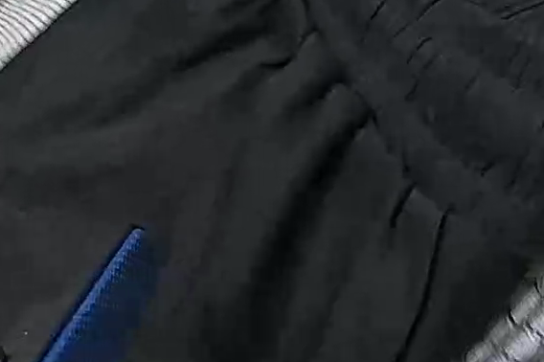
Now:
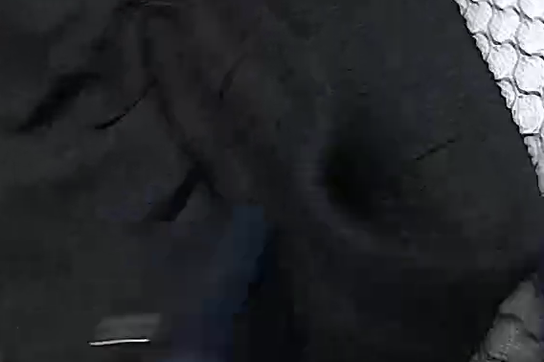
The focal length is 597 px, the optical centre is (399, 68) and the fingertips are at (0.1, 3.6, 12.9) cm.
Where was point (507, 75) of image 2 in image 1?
out of view
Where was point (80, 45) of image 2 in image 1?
[245, 11]
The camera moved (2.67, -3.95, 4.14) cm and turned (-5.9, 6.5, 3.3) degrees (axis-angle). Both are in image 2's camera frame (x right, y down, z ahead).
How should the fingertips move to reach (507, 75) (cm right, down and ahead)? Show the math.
Match in image 1: out of view, so can't triangulate
Depth ≈ 16.7 cm
Right of the camera = (x − centre x) × depth ÷ focal length = (507 − 399) × 16.7 ÷ 597 = 3.0 cm
Down from the camera = (y − centre y) × depth ÷ focal length = (75 − 68) × 16.7 ÷ 597 = 0.2 cm
From the fingertips = (right, down, depth) − fingertips = (3.0, 0.2, 16.7) − (0.1, 3.6, 12.9) = (2.9, -3.4, 3.8) cm
Would closing now pinch that exact spot? no
